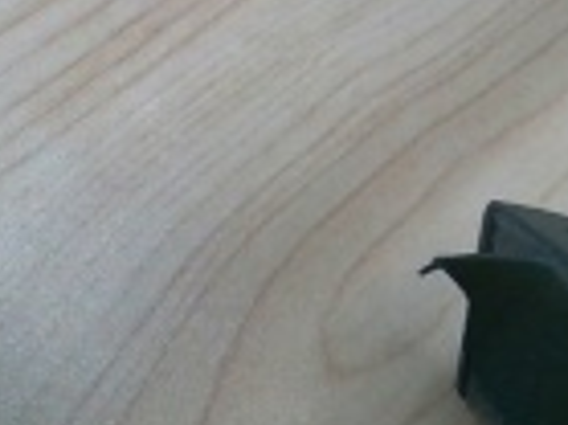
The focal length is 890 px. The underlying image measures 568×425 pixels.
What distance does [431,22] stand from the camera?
0.466ft

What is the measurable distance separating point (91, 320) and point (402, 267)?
0.136 ft

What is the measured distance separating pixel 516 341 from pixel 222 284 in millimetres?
39

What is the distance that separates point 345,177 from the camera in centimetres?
12.6

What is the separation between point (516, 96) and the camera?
13.8 centimetres

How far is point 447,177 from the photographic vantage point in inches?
5.07

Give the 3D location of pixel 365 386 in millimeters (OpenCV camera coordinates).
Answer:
(10, 22, 111)

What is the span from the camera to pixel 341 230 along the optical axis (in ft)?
0.40

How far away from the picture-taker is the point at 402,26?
14.1 cm

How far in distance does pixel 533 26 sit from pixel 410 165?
3.3cm

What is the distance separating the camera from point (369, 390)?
0.11 metres

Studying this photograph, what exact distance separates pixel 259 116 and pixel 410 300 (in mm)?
33

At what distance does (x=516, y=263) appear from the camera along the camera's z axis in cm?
9.0

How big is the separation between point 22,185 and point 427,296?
0.06 meters

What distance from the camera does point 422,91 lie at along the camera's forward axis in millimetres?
135

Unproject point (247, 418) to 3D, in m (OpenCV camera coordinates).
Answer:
(-0.005, 0.025, 0.107)

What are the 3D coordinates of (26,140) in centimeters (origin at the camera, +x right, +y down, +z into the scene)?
(-3.6, -1.0, 12.0)

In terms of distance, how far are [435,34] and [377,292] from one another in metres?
0.04
